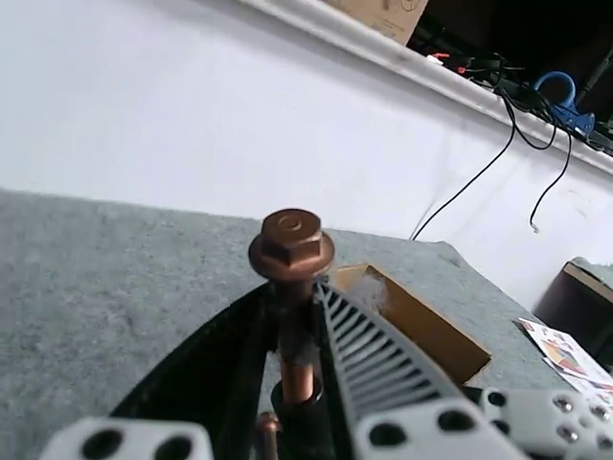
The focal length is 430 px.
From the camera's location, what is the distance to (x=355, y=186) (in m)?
0.66

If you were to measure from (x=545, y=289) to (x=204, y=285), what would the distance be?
1.10 meters

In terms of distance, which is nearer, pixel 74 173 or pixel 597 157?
pixel 74 173

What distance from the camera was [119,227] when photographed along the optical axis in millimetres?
380

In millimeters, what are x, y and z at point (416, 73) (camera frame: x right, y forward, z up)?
(149, 587, 215)

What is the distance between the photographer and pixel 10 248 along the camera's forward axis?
304 mm

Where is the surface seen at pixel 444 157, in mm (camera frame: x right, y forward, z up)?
(230, 719, 123)

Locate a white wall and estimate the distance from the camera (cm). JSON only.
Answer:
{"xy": [145, 106], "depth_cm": 42.9}

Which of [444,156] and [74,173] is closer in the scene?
[74,173]

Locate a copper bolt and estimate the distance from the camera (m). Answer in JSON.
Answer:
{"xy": [292, 244], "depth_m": 0.102}

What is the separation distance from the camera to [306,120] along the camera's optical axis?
1.784 feet

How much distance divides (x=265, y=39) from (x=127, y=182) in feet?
0.69

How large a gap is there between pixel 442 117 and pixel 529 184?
1.047ft

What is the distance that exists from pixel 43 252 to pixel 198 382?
0.28 metres

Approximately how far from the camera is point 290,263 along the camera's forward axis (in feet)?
0.34

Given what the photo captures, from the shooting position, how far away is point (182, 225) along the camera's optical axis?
1.401ft

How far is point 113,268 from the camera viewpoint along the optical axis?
0.33m

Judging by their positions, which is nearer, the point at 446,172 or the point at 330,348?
the point at 330,348

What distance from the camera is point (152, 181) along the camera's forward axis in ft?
1.57
